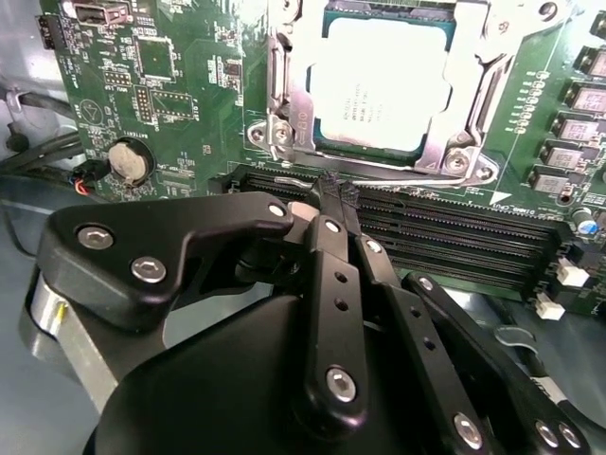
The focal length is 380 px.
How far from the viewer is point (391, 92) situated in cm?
13.2

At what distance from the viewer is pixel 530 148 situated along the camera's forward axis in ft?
0.452

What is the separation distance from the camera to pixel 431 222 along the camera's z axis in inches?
6.45

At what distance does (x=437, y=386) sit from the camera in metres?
0.073

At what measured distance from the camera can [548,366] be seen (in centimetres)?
15.4

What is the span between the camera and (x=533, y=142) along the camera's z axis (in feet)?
0.447

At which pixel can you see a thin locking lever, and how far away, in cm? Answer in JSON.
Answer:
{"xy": [418, 182], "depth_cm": 15.5}

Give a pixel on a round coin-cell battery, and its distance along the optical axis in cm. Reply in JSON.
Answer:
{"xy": [131, 161], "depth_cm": 18.1}

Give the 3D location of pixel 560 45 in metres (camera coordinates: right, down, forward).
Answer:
(0.082, -0.057, 0.118)

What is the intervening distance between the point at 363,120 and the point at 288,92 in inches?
1.20

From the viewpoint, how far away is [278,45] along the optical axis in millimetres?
135

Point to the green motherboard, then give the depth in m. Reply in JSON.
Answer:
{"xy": [189, 84], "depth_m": 0.158}

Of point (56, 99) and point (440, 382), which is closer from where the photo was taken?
point (440, 382)

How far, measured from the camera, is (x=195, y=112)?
0.539 ft

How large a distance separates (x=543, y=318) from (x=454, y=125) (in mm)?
91

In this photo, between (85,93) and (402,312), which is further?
(85,93)

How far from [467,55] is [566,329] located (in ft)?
0.430

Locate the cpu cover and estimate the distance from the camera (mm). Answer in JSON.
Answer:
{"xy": [471, 90], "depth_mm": 127}

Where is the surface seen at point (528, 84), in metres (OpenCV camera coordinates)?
(0.077, -0.048, 0.126)

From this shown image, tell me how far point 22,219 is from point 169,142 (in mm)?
106

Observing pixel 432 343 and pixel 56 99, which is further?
pixel 56 99
